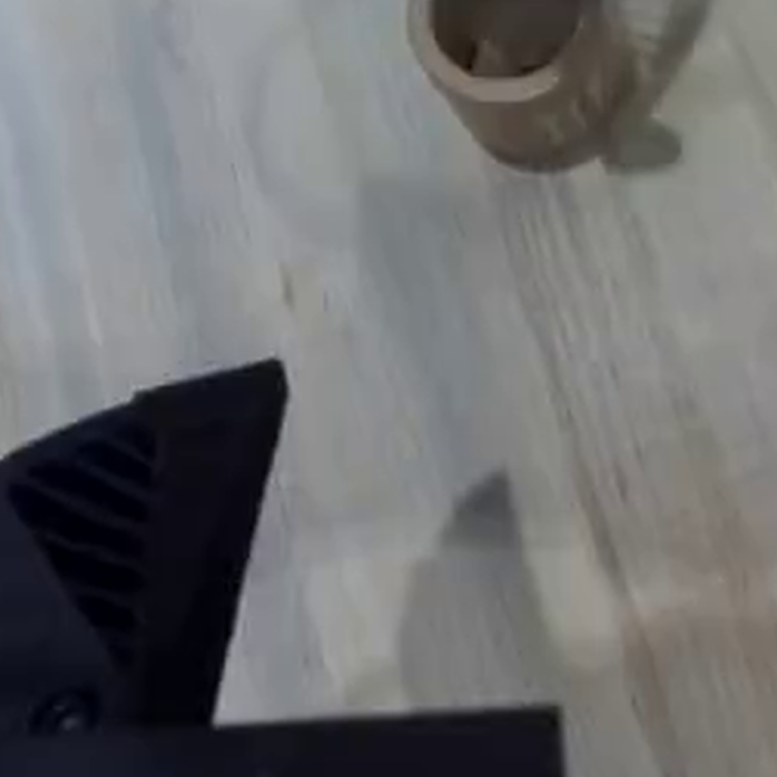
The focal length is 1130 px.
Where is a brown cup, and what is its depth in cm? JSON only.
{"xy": [510, 10], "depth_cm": 35.4}
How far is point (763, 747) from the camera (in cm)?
32.8
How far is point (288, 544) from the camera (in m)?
0.359
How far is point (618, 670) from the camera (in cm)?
33.8
